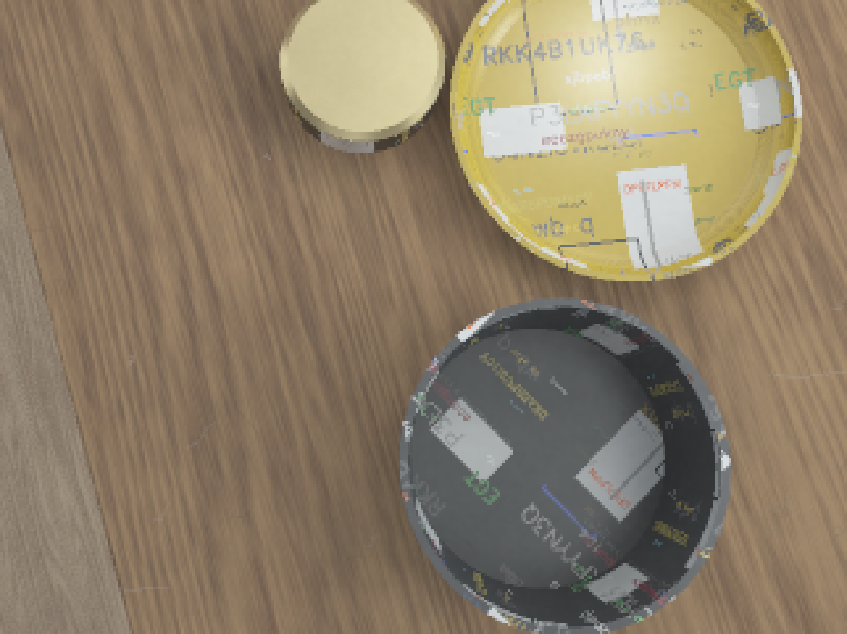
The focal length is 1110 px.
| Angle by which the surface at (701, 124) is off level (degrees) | 0 degrees |
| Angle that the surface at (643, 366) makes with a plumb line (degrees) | 5 degrees |
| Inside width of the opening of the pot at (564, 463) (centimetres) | 14 cm |
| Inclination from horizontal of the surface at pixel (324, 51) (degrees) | 0 degrees |
